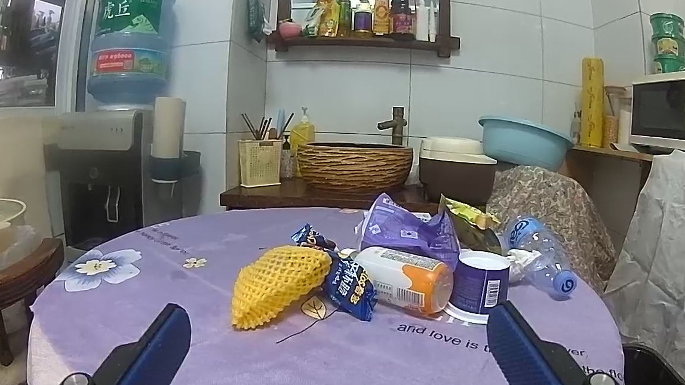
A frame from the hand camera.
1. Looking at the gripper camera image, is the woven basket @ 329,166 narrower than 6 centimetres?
nope
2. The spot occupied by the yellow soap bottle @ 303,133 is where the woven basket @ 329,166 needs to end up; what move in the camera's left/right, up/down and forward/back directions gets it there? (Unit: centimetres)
left 11.2; up 16.0; forward 32.9
